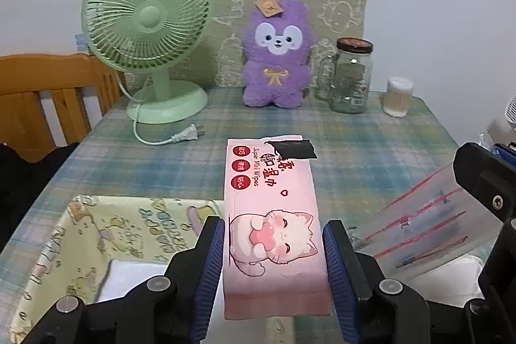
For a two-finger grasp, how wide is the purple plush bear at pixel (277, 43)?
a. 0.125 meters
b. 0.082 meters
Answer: a
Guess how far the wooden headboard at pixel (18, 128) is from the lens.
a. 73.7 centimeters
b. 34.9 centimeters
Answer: a
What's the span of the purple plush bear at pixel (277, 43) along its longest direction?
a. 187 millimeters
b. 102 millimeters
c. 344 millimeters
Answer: a
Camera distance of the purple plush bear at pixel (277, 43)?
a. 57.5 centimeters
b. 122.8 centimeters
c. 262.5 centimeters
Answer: a
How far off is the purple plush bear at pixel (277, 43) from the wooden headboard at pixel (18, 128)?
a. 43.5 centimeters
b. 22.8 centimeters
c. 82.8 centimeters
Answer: c
